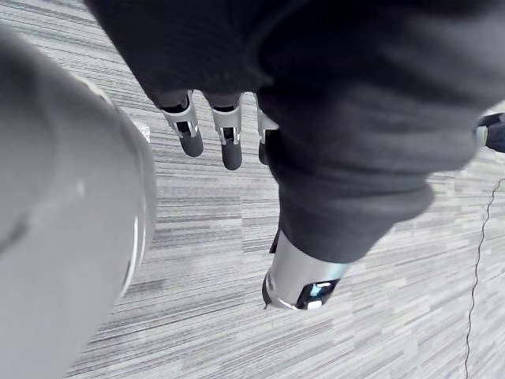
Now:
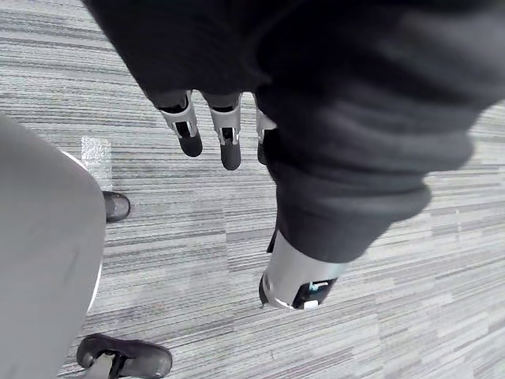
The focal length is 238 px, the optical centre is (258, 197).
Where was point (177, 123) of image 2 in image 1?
on the gripper
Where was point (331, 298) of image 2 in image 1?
hidden
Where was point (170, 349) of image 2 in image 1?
[193, 317]
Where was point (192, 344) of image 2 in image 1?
[210, 314]
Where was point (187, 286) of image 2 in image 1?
[208, 262]
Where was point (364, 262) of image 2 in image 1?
hidden
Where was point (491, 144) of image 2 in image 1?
hidden
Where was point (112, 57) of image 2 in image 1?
hidden
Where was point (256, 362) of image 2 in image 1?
[259, 330]
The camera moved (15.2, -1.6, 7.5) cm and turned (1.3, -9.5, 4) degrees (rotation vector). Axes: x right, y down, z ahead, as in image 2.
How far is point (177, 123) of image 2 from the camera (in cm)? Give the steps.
Same point in image 1: it moves with the camera, so can't triangulate
Depth by eye: about 14.7 cm
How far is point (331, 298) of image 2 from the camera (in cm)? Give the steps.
Same point in image 1: hidden, so can't triangulate
Depth by eye: about 68.4 cm
